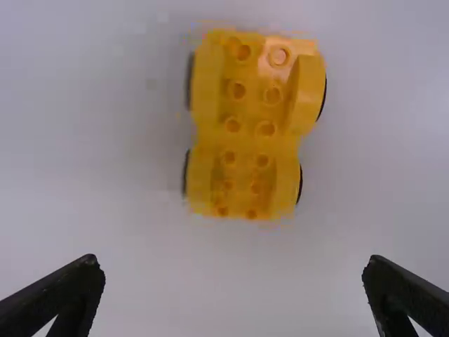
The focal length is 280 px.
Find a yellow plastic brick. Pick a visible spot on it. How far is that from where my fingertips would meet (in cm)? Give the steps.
Where the fingertips would meet: pixel (231, 270), depth ≈ 9.5 cm
Yellow plastic brick: pixel (257, 84), depth ≈ 12.7 cm
Ahead = object depth − fingertip depth = 12.7 − 9.5 = 3.2 cm
Right of the fingertips ≈ 1.2 cm
Down from the fingertips ≈ -7.5 cm
Total distance = √(ahead² + right² + down²) = √(3.2² + 1.2² + (-7.5)²) = 8.2 cm
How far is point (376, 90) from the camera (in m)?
0.150
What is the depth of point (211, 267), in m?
0.208
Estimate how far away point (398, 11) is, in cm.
13.4
